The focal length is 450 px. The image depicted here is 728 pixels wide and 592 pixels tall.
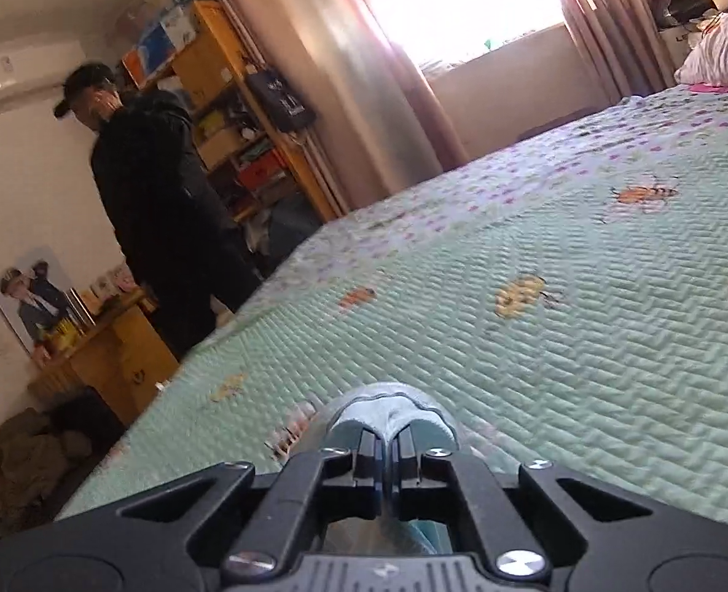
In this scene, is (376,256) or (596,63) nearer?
(376,256)

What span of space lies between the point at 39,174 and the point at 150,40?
3.231 ft

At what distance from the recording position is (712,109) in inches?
33.26

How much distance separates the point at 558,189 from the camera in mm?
908

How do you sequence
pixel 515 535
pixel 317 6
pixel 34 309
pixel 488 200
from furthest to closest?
pixel 317 6, pixel 34 309, pixel 488 200, pixel 515 535

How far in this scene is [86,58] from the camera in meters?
2.29

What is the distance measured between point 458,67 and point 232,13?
1348 mm

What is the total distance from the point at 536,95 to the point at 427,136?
2.123ft

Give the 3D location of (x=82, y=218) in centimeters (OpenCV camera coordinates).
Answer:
(-157.7, -44.8, 219.5)

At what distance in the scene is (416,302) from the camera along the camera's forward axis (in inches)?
30.36

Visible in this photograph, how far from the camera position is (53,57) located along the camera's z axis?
80.03 inches

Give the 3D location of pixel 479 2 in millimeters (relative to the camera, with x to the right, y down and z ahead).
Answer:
(663, -1772, 2290)

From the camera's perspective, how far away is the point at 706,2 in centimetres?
137.2

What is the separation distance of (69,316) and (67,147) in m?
1.07

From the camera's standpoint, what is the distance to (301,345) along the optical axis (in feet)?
2.82

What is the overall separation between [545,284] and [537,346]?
138 mm

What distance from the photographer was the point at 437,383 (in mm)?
524

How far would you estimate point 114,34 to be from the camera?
250.6 centimetres

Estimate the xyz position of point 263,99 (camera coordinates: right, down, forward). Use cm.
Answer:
(-54.6, -105.5, 226.7)

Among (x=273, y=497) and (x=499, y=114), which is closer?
(x=273, y=497)

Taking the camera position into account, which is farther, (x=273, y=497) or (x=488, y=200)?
(x=488, y=200)

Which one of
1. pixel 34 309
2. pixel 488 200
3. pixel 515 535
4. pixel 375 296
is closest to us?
pixel 515 535

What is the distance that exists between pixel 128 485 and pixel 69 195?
2.09 metres
